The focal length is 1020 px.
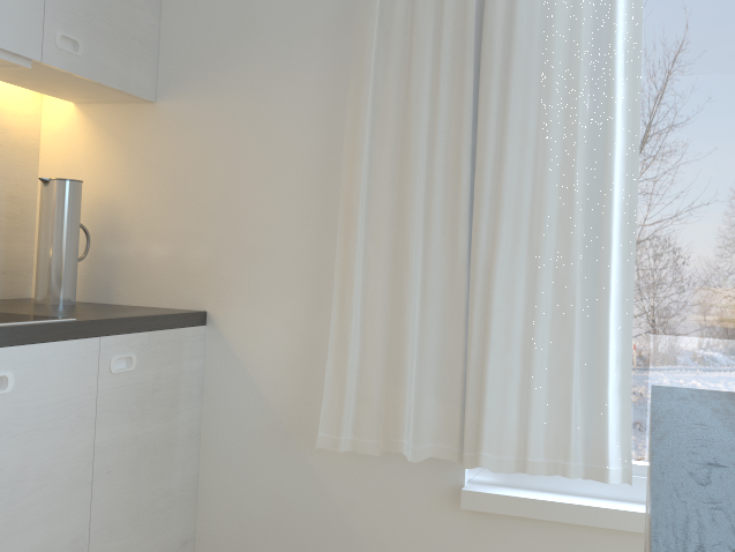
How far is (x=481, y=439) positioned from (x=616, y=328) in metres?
0.43

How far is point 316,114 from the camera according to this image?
2.82 metres

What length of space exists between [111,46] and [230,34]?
367mm

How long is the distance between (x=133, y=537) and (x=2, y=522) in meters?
0.59

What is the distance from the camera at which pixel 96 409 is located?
233cm

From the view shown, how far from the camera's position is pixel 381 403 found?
2684 millimetres

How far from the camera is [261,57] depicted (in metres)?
2.86

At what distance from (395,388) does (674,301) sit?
0.74m

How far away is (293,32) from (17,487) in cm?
146

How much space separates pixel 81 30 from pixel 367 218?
0.89 metres

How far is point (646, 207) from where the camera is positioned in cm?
269

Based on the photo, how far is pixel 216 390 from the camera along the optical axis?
9.50 feet

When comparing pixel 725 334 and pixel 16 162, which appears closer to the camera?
pixel 725 334

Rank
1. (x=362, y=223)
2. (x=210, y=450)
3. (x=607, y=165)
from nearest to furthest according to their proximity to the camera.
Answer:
(x=607, y=165) < (x=362, y=223) < (x=210, y=450)

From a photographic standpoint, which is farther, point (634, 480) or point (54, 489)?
point (634, 480)

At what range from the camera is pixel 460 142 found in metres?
2.63

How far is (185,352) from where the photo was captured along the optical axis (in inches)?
109

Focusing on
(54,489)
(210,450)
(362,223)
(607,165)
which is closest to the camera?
(54,489)

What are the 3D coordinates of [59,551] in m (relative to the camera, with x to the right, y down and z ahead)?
(-0.68, 0.60, 2.21)

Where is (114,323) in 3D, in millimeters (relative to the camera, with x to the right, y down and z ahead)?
(-600, 114, 2390)

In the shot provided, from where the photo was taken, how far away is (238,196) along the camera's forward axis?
2.88 meters

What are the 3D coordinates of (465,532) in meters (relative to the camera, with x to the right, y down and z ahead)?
(0.25, 0.67, 2.71)

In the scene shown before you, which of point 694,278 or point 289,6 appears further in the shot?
point 289,6
